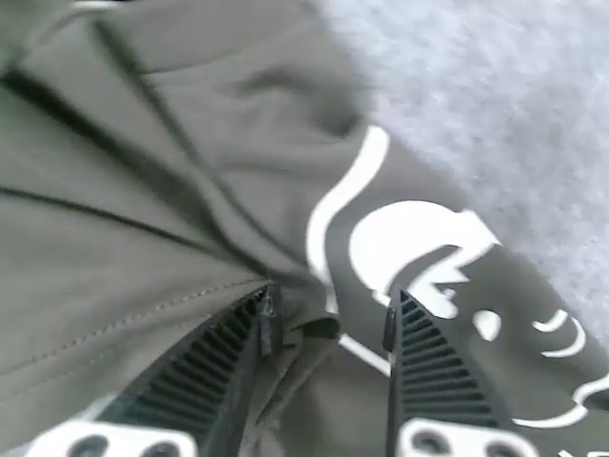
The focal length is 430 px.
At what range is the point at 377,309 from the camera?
13.6cm

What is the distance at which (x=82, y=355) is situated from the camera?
0.129 meters

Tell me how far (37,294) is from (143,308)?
0.099 ft

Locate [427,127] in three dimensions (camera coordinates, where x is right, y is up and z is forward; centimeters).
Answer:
(3.9, 3.5, 14.7)

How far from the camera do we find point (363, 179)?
132 millimetres

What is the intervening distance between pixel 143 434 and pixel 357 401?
82 millimetres

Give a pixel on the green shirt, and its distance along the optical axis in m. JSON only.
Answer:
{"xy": [172, 190], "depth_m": 0.130}

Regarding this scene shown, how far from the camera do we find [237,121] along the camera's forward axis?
0.126 metres

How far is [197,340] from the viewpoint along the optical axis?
102 mm

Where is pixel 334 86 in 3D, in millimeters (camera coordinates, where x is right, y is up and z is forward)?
(6, 42, 128)

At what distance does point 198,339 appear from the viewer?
4.03 inches

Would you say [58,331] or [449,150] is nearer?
[58,331]

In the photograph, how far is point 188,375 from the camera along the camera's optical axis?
3.62 inches

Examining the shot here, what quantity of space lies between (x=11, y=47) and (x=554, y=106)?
0.173 meters

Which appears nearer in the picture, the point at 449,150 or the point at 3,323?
the point at 3,323

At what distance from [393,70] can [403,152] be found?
3.1cm

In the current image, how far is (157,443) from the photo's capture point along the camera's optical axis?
71 mm
